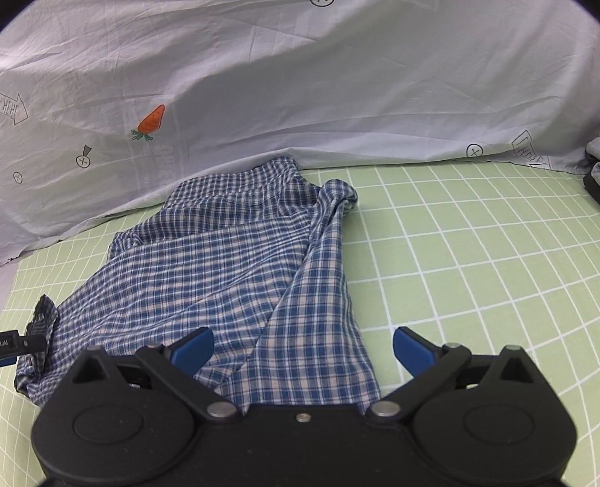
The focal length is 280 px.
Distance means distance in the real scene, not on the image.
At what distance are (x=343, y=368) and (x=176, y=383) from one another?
11.0 centimetres

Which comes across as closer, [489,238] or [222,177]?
[489,238]

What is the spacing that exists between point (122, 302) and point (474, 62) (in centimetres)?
48.7

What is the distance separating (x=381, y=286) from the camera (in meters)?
0.225

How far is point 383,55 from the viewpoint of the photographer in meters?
0.267

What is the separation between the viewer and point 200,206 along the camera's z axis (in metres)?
0.283

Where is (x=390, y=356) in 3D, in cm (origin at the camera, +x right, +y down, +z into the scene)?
(5.9, 6.8, 18.3)

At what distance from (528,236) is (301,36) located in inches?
13.27

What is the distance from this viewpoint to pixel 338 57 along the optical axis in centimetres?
27.0

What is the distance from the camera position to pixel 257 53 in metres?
0.255

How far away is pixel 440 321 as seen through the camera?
0.193 meters

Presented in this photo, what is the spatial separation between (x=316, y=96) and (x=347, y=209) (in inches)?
6.58

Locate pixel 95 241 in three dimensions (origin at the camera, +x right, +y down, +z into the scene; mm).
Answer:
(-330, -29, 345)

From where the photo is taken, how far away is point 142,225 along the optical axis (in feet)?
0.877

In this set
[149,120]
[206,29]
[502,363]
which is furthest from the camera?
[149,120]

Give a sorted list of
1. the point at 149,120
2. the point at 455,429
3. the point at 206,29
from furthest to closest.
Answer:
the point at 149,120 → the point at 206,29 → the point at 455,429

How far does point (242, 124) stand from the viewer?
327 mm

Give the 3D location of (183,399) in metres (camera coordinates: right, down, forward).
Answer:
(-0.030, 0.035, 0.058)

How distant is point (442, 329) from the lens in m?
0.189

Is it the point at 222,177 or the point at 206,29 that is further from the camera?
the point at 222,177

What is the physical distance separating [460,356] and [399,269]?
0.161 meters

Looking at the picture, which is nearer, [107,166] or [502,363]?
[502,363]

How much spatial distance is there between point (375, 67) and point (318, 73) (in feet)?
0.239
